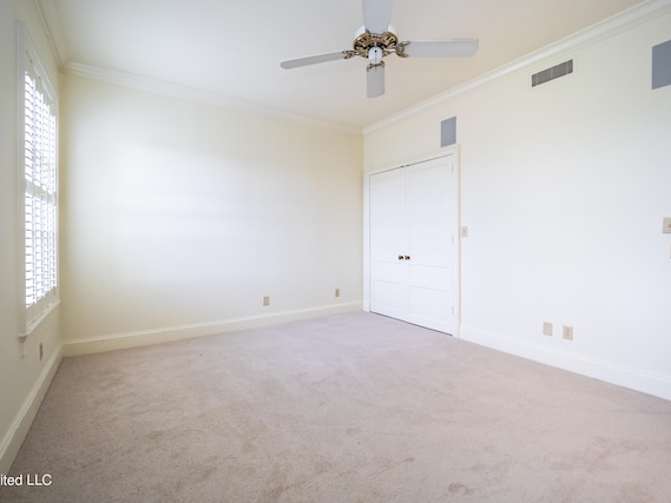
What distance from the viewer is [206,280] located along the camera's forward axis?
13.2 feet

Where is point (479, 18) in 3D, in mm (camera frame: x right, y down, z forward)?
(1121, -1827, 2661)

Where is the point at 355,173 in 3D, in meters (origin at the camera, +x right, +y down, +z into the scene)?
(0.31, -1.24, 5.36)

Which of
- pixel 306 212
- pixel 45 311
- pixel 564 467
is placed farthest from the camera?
pixel 306 212

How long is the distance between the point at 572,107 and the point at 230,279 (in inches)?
155

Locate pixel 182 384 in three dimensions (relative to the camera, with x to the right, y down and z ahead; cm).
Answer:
(-124, 107, 266)

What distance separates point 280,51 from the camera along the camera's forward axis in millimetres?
3052

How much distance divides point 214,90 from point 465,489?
424 centimetres

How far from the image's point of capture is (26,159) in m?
2.11

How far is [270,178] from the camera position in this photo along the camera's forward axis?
4.49 meters

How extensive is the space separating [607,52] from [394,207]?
267cm

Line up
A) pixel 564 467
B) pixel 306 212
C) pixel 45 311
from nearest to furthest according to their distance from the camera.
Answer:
pixel 564 467, pixel 45 311, pixel 306 212

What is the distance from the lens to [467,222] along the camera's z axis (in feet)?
12.7

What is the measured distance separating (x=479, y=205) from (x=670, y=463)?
2550mm

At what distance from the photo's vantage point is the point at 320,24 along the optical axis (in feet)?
8.78

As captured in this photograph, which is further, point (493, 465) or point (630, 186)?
point (630, 186)

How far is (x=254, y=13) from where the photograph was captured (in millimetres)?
2544

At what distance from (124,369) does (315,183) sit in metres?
3.27

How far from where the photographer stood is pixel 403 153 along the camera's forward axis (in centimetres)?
470

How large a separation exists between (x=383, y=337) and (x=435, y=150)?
2394 millimetres

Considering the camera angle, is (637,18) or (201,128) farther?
(201,128)

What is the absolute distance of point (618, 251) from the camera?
275 centimetres

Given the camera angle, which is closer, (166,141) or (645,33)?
(645,33)
